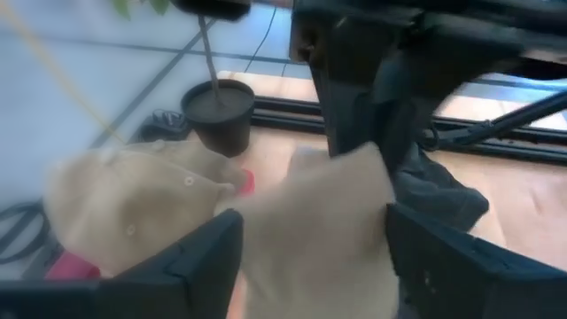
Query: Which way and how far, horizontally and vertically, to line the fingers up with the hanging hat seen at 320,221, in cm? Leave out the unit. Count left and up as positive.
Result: [-0.3, -0.2]
